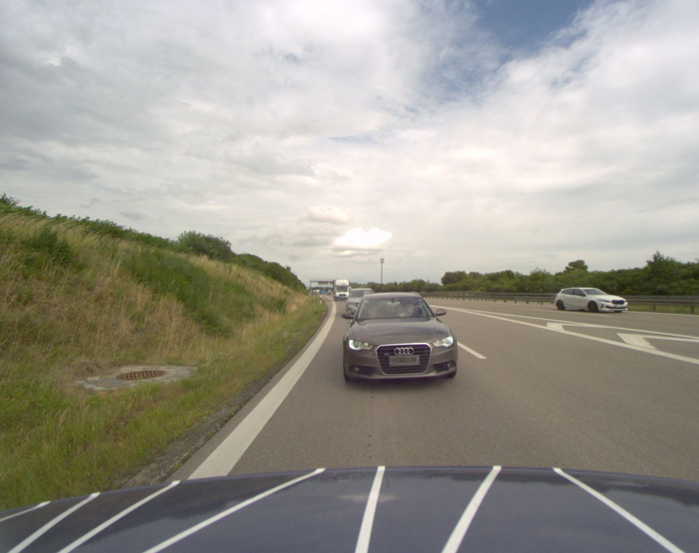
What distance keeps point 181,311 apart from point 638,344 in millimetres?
15306

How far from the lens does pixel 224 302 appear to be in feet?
57.2

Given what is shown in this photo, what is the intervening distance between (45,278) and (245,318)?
8.63 meters

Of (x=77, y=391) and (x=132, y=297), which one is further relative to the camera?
(x=132, y=297)

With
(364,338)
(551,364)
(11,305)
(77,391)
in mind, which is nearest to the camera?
(364,338)

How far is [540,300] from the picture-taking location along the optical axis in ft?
73.6

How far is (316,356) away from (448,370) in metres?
4.46

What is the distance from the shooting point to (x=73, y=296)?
10.2 metres

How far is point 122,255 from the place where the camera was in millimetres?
16451

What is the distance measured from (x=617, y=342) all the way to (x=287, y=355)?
29.9 ft

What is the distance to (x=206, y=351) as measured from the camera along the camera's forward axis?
11.3 m

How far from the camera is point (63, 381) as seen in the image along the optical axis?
20.9 feet

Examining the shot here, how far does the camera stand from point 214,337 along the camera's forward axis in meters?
13.5

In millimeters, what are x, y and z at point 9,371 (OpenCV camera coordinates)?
(-5694, 1627, 6329)

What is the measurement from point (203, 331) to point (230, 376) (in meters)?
7.29

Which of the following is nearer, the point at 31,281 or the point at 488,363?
the point at 488,363

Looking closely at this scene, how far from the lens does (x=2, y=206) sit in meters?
24.9

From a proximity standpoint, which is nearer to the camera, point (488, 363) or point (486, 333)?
point (488, 363)

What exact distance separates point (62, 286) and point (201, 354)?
4.21m

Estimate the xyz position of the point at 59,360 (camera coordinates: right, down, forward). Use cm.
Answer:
(-568, 170, 732)

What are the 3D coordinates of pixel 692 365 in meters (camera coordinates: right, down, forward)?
(6.82, 1.75, 6.04)

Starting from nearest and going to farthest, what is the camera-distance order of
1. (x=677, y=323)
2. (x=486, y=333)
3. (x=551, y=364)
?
(x=551, y=364) < (x=486, y=333) < (x=677, y=323)

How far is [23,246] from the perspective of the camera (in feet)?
36.3
